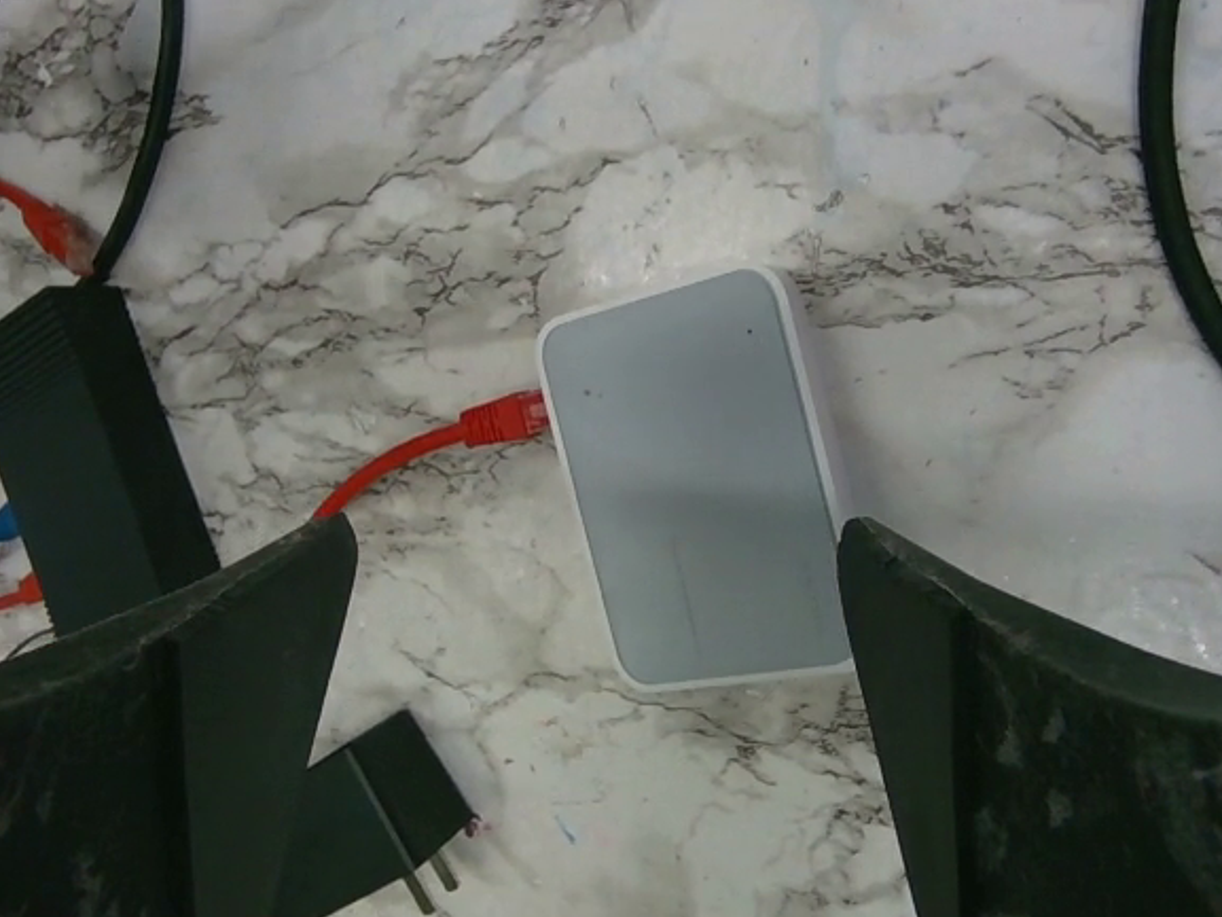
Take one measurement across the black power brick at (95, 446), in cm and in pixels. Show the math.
True size ≈ 6.9 cm
Endpoints: (3, 482), (167, 419)
Size in the image = sqrt((167 - 3)^2 + (482 - 419)^2) = 176 px
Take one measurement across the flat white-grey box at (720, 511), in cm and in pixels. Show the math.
True size ≈ 10.1 cm
Endpoints: (664, 291), (765, 681)
Size in the image = sqrt((765 - 664)^2 + (681 - 291)^2) = 403 px
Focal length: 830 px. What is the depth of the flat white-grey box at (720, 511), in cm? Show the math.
Distance = focal length * true size / size in the image = 830 * 10.1 / 403 = 20.8 cm
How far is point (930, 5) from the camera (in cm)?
19.7
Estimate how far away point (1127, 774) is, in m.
0.063
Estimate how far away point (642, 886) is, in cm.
25.6
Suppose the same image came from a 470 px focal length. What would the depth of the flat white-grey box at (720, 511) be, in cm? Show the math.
Distance = focal length * true size / size in the image = 470 * 10.1 / 403 = 11.8 cm
